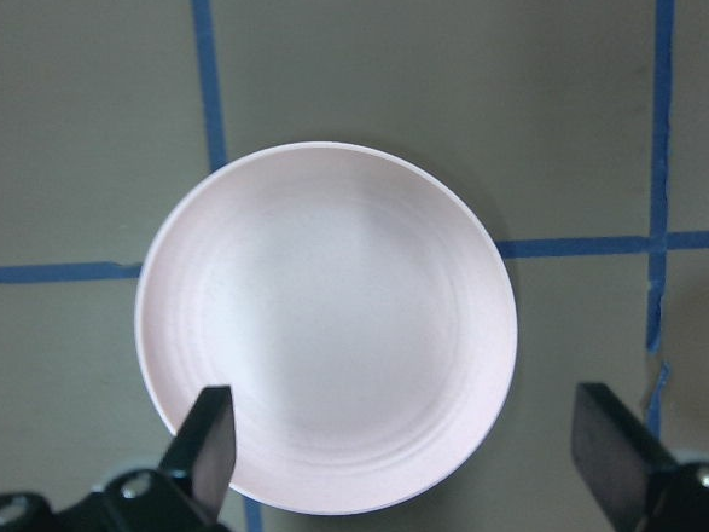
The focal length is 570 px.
which nearer the point at (604, 444) vs the point at (464, 335): point at (604, 444)
real distance the point at (247, 258) to the point at (384, 440) (inches): 5.1
distance from the point at (474, 527) to the point at (464, 335) (inches): 4.9
